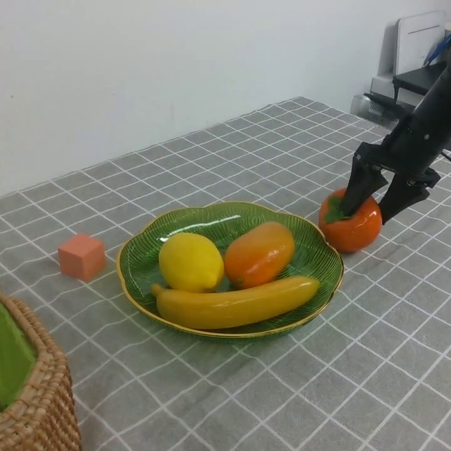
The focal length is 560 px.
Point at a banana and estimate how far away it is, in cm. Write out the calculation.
Position in the image: (231, 309)
Edges: (157, 308), (309, 299)
Apparent size = sqrt((309 - 157)**2 + (308 - 299)**2) = 152 px
Real size ~ 16.3 cm
Distance = focal length * real size / apparent size = 560 * 16.3 / 152 = 60.1 cm
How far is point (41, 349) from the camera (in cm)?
39.9
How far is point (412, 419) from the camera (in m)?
0.535
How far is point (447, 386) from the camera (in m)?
0.570
